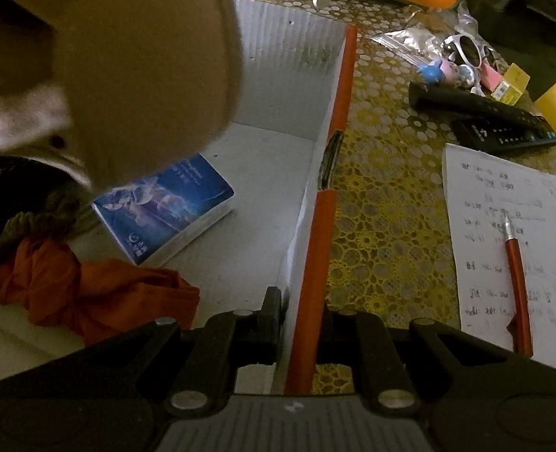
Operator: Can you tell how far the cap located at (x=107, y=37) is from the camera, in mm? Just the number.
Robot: 69
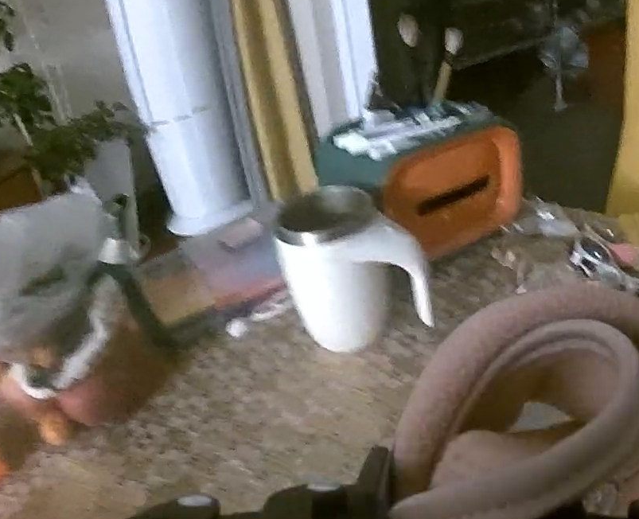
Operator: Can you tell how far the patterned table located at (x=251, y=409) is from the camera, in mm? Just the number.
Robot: 523
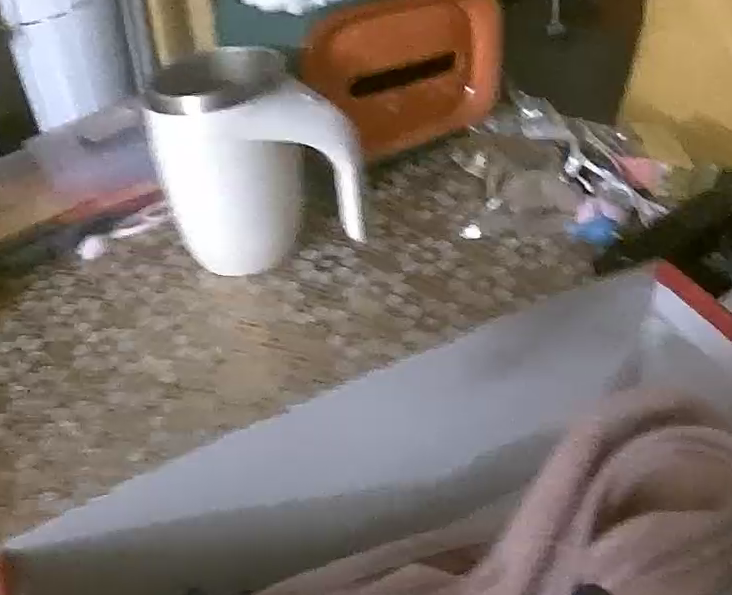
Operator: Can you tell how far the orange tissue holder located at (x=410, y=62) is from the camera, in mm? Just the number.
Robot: 547
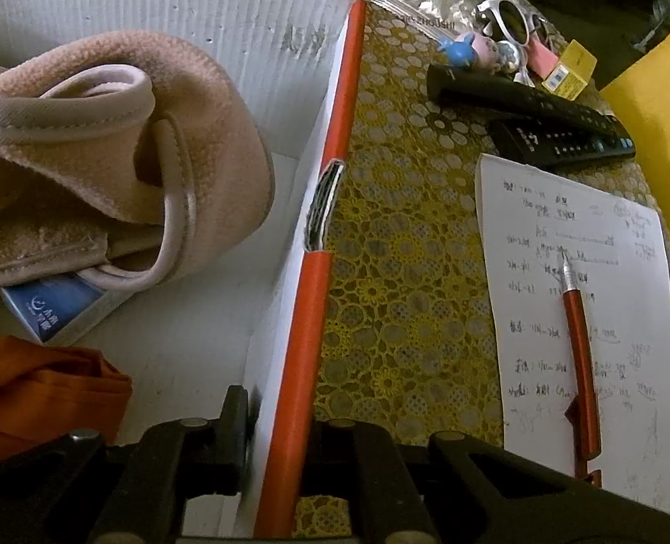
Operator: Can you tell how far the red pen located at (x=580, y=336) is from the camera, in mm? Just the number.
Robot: 267
